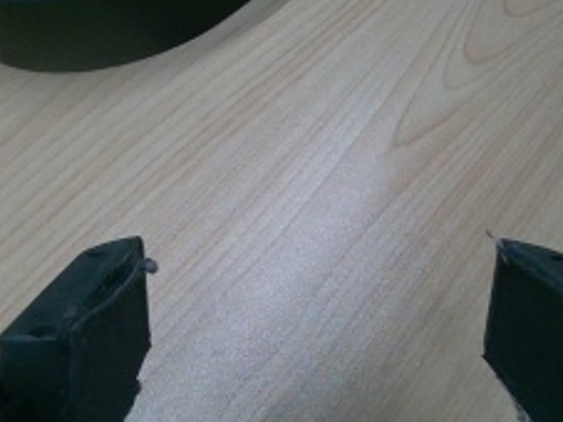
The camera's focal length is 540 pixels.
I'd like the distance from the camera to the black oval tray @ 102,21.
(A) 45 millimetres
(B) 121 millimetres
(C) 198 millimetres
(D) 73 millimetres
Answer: (C) 198 millimetres
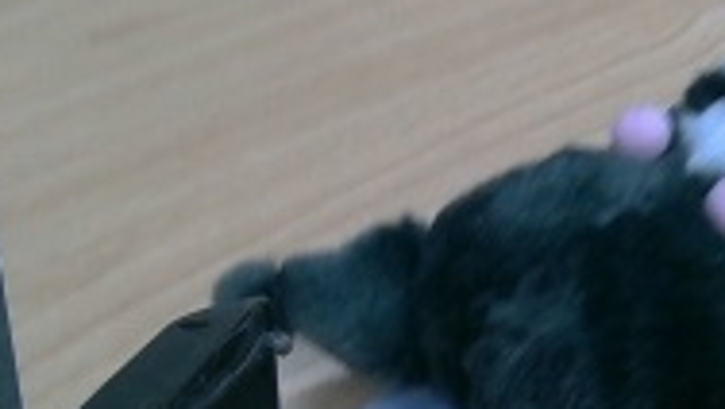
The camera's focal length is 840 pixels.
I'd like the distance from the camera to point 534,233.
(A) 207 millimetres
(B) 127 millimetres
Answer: (B) 127 millimetres
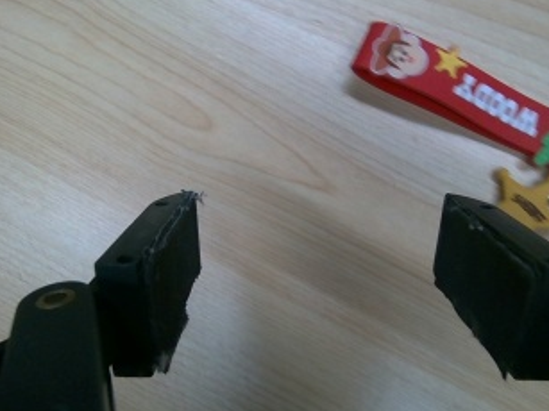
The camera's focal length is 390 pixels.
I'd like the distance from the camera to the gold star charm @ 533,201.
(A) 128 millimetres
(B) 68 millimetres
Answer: (A) 128 millimetres
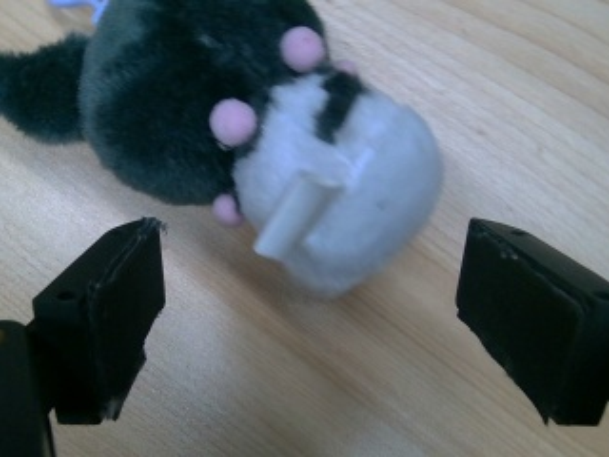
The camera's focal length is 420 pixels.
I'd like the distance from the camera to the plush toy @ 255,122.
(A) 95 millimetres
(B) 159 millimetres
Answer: (A) 95 millimetres
